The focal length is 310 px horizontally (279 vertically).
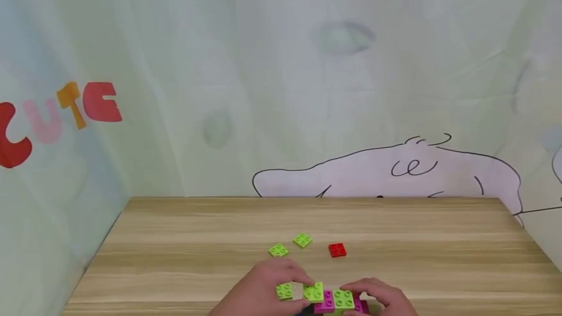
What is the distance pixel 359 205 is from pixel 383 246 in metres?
0.14

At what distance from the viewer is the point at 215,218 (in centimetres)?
74.7

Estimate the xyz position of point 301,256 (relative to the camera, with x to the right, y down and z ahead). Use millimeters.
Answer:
(45, 236, 675)

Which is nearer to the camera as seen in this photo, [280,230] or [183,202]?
[280,230]

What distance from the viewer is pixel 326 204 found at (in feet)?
2.63

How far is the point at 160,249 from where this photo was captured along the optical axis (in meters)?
0.67

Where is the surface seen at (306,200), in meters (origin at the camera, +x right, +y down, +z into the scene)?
(0.066, 0.124, 0.816)

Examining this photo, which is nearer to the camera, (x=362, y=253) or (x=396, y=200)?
(x=362, y=253)

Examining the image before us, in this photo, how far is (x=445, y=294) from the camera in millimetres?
596

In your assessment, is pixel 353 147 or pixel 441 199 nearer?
pixel 353 147

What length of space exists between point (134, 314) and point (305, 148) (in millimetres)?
494

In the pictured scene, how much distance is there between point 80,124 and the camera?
61.3 cm

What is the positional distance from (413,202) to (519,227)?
0.822ft

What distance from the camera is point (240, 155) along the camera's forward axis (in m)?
0.75

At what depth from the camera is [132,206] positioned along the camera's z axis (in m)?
0.77

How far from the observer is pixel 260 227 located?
727mm

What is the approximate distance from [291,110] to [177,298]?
46.9 cm

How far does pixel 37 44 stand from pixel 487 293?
925 mm

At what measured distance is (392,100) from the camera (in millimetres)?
660

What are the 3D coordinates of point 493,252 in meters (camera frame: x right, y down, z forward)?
(0.478, 0.235, 0.688)

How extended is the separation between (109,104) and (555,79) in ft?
2.94
